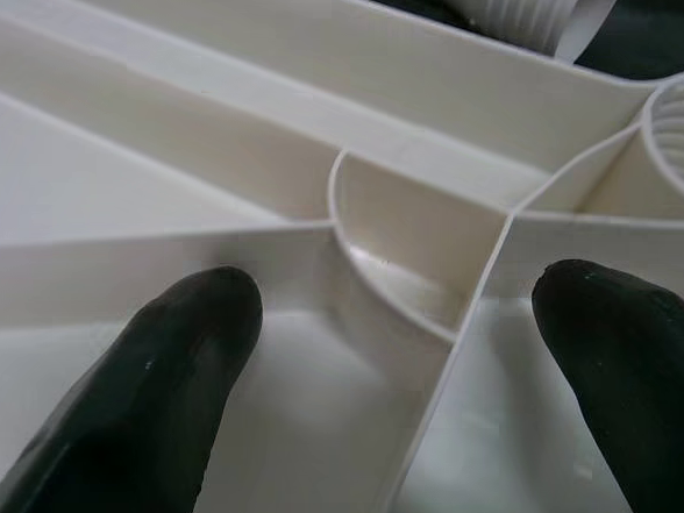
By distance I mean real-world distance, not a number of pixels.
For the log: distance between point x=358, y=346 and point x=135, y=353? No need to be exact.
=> 0.06 meters
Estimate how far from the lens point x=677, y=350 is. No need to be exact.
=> 0.06 meters
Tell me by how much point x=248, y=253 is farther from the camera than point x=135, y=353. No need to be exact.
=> 0.04 meters
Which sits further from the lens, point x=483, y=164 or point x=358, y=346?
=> point x=483, y=164
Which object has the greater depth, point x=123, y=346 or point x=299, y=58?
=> point x=299, y=58
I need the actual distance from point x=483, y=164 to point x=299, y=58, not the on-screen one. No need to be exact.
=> 0.07 meters
